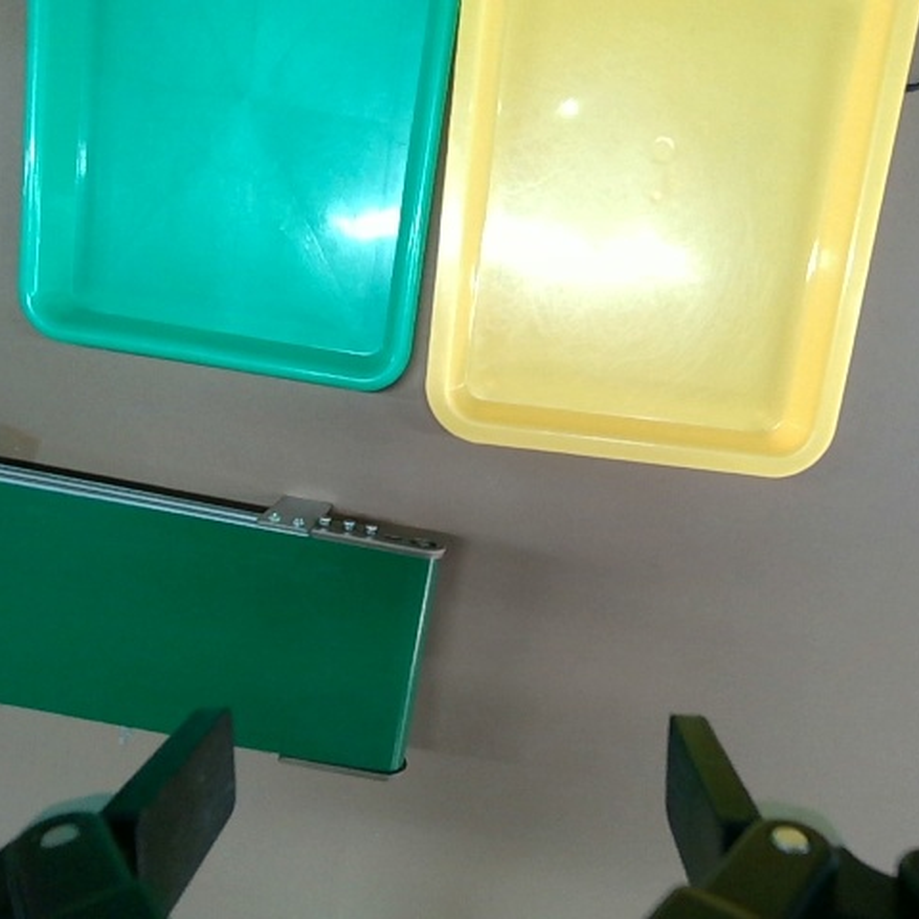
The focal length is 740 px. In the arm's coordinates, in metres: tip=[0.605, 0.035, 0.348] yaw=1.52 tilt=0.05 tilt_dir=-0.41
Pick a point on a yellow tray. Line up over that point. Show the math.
Yellow tray: pixel (655, 228)
Going straight down, the gripper lands at: (495, 465)
Gap right in the image ≈ 0.105 m
Gap up in the image ≈ 0.156 m
Image right, in the arm's axes = (cos(yaw), sin(yaw)) = (cos(1.52), sin(1.52)) = (0.051, 0.999)
Image up, in the arm's axes = (-sin(yaw), cos(yaw)) = (-0.999, 0.051)
Move = gap right × image right + gap up × image up = 0.105 × (0.051, 0.999) + 0.156 × (-0.999, 0.051) = (-0.150, 0.113) m
Target = tip + move = (0.605, 0.035) + (-0.150, 0.113) = (0.455, 0.148) m
Distance to move = √((-0.150)² + 0.113²) = 0.188 m
Lined up already (within 0.02 m)? 0.188 ≥ 0.02, so no
